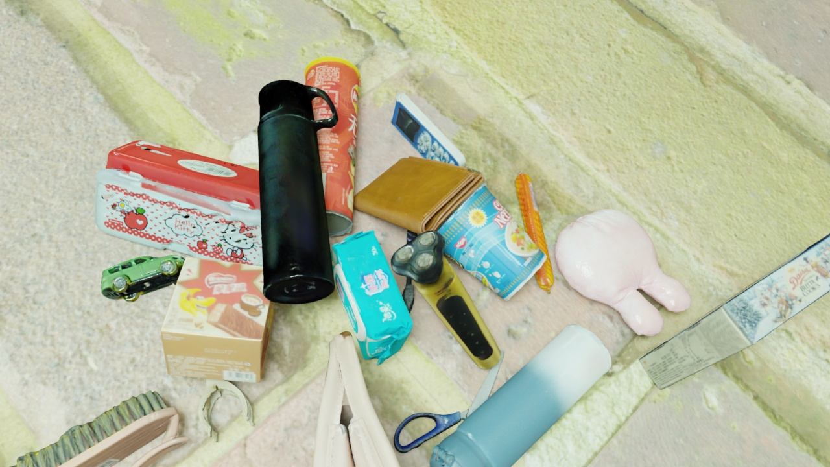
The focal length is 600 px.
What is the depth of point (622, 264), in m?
0.671
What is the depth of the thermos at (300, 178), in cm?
62.1
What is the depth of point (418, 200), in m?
0.675
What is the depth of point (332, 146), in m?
0.681
